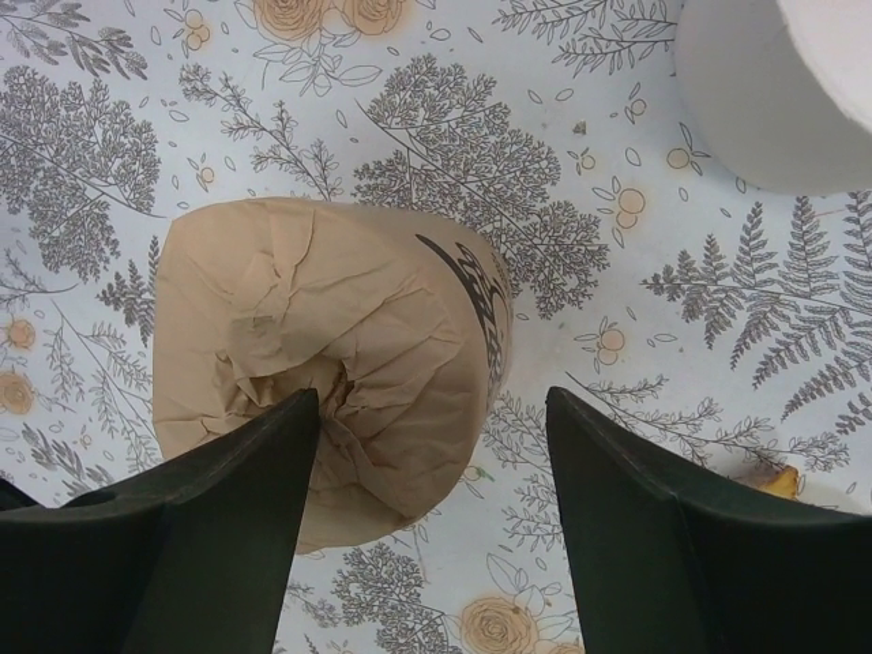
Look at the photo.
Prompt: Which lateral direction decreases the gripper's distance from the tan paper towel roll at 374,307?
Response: Left.

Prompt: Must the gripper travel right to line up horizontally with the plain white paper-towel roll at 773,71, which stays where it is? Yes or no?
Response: Yes.

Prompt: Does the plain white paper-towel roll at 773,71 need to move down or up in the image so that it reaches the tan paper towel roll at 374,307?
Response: Down.

